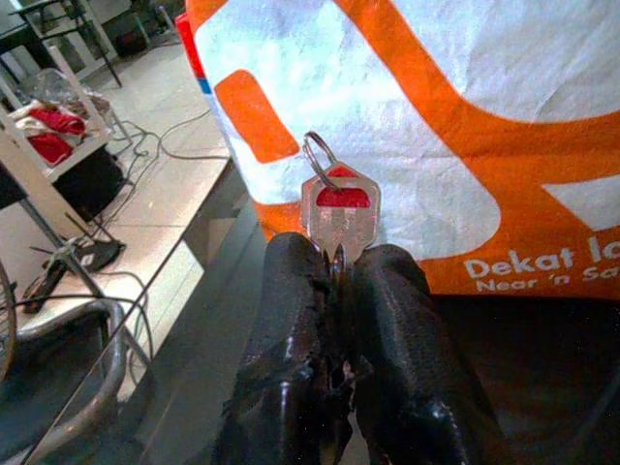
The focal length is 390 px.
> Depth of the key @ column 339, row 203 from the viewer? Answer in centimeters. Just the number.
10.2
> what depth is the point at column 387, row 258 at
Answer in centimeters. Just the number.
8.9
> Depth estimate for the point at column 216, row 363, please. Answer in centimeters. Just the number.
33.7
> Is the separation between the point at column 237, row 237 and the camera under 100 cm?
yep
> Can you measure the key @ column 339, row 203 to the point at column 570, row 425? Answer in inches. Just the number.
8.9
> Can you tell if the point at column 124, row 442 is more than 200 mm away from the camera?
yep
